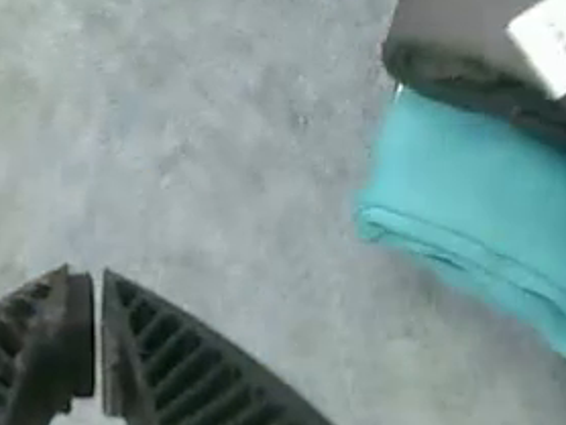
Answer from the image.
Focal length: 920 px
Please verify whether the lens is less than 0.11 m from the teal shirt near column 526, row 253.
Nope.
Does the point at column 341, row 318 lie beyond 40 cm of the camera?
Nope.
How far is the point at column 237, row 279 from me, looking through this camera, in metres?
The depth is 0.227 m.
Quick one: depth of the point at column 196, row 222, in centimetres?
Roughly 22.2 cm from the viewpoint.
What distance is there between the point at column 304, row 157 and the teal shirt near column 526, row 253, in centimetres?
About 6.4 cm.
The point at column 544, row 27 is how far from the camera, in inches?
Roughly 5.9 in.
